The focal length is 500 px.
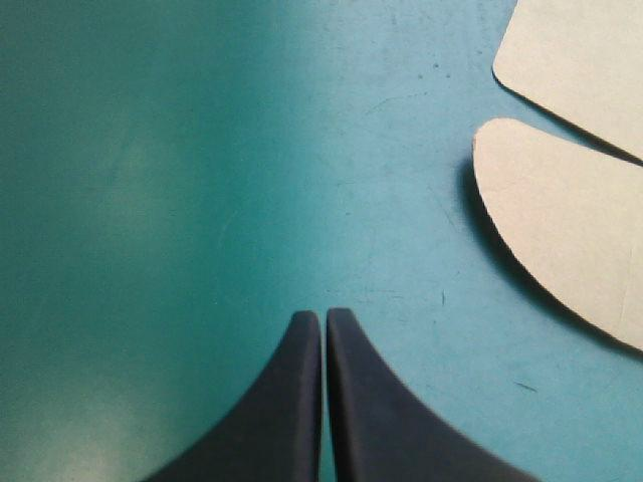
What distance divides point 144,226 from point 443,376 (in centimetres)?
16.4

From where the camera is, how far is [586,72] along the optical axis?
0.301m

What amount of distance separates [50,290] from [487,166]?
232 millimetres

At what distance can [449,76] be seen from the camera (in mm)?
302

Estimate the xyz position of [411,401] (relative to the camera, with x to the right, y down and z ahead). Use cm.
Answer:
(1.5, 2.9, 7.8)

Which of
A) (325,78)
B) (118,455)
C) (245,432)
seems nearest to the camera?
(245,432)

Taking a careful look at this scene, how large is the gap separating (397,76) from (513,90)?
0.069 m

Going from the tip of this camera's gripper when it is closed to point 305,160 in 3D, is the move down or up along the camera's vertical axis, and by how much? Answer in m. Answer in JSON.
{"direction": "up", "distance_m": 0.063}

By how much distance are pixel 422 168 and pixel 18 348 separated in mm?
218

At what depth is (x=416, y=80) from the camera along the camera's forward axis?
0.985ft

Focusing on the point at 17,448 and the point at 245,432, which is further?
the point at 17,448

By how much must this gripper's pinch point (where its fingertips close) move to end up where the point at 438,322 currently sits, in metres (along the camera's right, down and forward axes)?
(0.055, 0.019, 0.114)

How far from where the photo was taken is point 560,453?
209 mm

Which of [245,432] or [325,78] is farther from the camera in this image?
[325,78]

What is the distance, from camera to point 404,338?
0.231 m

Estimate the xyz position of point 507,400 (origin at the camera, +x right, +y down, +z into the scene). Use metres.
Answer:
(0.083, 0.080, 0.219)

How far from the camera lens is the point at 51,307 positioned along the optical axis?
9.43 inches

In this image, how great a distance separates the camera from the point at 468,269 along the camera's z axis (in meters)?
0.246

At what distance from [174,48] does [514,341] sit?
10.13 inches

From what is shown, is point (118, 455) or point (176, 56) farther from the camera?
point (176, 56)

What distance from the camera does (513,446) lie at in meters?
0.211

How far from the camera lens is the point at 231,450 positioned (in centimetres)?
6.5

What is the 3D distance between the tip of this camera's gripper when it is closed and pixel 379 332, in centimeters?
11.8

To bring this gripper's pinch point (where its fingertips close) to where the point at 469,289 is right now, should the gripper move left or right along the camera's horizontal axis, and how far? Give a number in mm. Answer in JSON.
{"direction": "right", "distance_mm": 72}

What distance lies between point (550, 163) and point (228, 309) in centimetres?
18.7

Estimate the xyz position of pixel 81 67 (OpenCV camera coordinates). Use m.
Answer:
(-0.144, -0.091, 0.307)

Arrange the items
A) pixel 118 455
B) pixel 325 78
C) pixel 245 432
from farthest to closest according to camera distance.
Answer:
1. pixel 325 78
2. pixel 118 455
3. pixel 245 432
